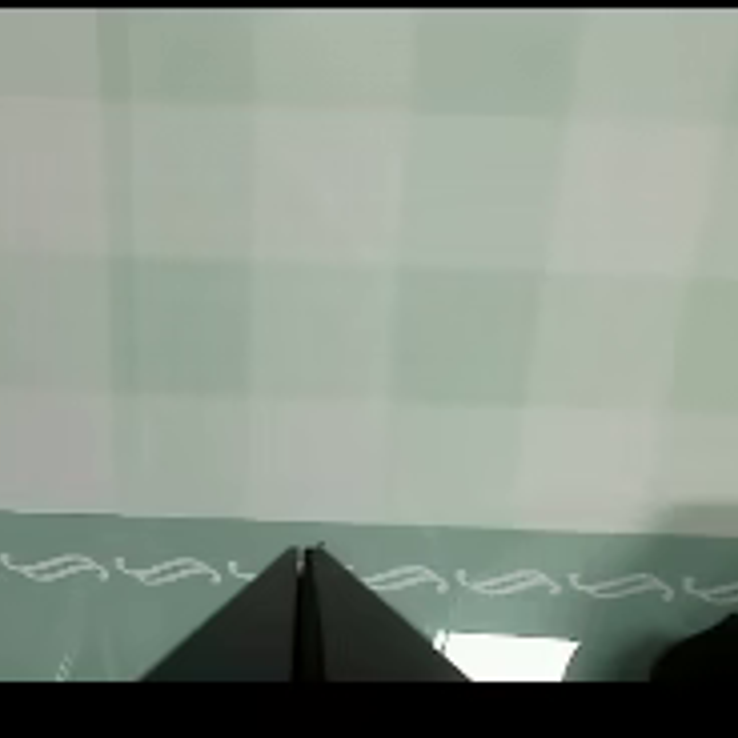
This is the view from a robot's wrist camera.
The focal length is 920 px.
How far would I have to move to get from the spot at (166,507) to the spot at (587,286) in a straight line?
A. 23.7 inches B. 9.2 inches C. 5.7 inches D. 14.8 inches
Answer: C
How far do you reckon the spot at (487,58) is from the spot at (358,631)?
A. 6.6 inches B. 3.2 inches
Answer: A
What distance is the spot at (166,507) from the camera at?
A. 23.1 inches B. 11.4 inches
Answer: B
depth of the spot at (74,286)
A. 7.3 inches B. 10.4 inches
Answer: B
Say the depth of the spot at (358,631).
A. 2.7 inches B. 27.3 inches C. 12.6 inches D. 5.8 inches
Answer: D
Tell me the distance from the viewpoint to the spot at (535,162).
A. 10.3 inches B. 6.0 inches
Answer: A
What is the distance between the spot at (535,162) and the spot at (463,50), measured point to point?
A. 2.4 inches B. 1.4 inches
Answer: B
